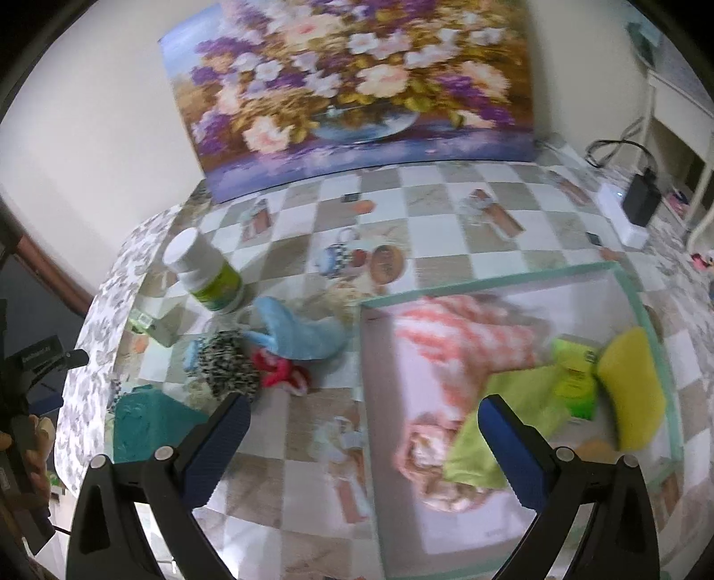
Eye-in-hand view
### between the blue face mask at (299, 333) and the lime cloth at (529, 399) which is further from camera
the blue face mask

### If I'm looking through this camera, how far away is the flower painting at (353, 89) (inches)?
approx. 12.0 inches

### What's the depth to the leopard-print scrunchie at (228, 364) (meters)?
approx. 0.229 meters

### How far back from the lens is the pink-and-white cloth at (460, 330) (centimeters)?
approx. 16.3 centimeters

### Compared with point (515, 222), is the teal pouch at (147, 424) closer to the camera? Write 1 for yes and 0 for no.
1

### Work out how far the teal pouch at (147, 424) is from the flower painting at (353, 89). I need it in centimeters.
approx. 47.0 centimeters

